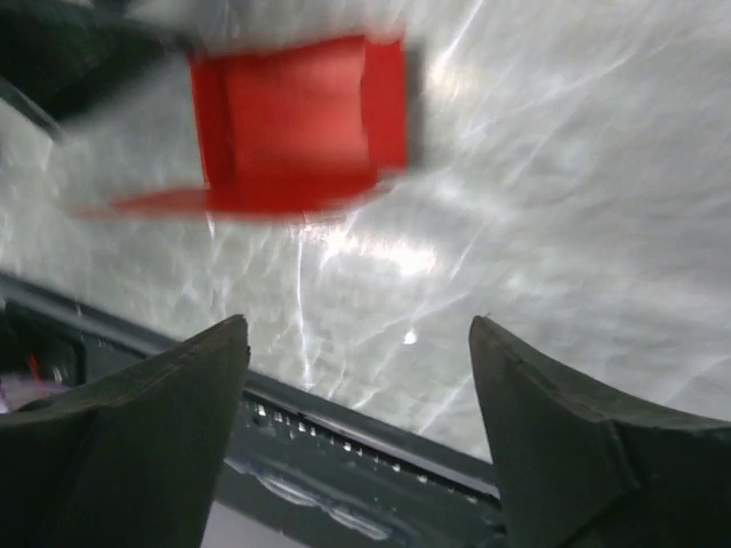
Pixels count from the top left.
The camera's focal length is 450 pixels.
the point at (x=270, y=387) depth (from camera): 37.0 centimetres
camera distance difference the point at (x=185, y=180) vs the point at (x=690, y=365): 10.0 centimetres
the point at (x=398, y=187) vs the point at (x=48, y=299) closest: the point at (x=398, y=187)
